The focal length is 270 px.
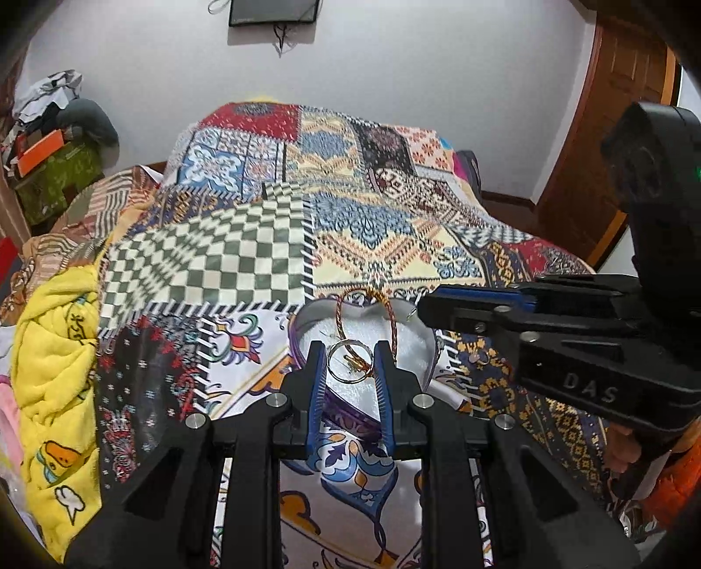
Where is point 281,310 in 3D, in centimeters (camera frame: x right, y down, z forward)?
(-5.5, 2.2, 20.7)

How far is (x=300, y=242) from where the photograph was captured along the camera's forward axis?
24.0 centimetres

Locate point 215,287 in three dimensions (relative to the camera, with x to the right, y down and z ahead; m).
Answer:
(-0.112, 0.004, 0.202)

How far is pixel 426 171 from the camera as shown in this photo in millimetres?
622

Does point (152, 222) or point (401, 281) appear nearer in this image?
point (401, 281)

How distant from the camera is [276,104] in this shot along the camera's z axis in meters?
0.58

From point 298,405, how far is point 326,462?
87 mm

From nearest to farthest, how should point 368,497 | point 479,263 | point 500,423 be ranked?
point 500,423
point 368,497
point 479,263

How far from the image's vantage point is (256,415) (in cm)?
7.3

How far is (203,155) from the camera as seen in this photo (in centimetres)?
41.2

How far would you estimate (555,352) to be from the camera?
73 mm

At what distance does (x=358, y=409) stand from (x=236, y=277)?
147 millimetres

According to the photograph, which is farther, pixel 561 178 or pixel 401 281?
pixel 561 178

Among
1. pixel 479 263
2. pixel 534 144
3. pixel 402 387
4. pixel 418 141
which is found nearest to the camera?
pixel 402 387

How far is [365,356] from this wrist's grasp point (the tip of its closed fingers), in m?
0.04

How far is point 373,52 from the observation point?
0.96 metres

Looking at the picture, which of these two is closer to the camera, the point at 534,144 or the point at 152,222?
the point at 152,222

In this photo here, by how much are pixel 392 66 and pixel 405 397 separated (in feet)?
4.89

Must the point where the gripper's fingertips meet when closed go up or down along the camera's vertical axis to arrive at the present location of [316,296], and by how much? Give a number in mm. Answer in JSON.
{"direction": "up", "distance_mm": 23}

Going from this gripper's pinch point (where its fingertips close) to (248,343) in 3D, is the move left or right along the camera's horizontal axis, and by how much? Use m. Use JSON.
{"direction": "left", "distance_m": 0.073}

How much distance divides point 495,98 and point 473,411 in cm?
178.0

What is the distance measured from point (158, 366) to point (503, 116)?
1.96m

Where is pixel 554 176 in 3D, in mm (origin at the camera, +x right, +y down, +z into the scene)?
(1582, -824, 1539)

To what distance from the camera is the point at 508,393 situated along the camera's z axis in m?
0.19

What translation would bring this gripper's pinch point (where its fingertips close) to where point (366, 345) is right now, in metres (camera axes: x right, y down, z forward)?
(0.010, 0.008, 0.048)

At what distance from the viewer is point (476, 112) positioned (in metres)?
1.27

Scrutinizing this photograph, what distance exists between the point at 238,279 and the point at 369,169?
445mm
